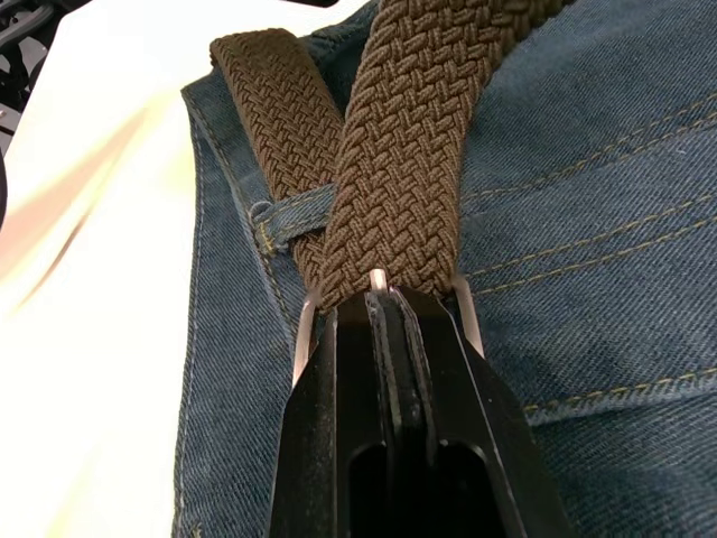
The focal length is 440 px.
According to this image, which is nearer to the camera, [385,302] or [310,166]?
[385,302]

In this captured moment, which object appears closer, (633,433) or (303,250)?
(633,433)

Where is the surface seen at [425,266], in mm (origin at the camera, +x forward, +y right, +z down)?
(92, 14, 1)

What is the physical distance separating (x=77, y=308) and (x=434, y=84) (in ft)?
0.601

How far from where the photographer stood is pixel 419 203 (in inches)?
3.73

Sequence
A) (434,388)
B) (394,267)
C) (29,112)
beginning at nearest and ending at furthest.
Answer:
(434,388) → (394,267) → (29,112)

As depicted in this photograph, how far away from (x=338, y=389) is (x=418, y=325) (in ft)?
0.056

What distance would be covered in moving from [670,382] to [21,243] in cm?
30.8

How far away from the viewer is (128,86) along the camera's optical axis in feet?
1.072

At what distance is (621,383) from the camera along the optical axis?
8.5cm

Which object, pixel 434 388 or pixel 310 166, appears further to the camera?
pixel 310 166

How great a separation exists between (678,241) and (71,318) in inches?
8.73

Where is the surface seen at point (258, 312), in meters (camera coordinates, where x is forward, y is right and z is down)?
(0.124, -0.028, 0.014)

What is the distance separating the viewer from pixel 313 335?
0.093 metres

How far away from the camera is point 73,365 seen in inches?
6.88

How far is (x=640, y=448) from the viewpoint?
80mm

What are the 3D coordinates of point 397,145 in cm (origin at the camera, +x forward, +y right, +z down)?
(9.7, 0.9, -2.6)

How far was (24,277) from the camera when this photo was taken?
0.232m

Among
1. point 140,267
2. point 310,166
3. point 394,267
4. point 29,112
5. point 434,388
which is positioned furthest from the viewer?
point 29,112

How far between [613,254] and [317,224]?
0.229 ft

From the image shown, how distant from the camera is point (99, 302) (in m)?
0.192

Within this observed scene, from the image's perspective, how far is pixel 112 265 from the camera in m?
0.204
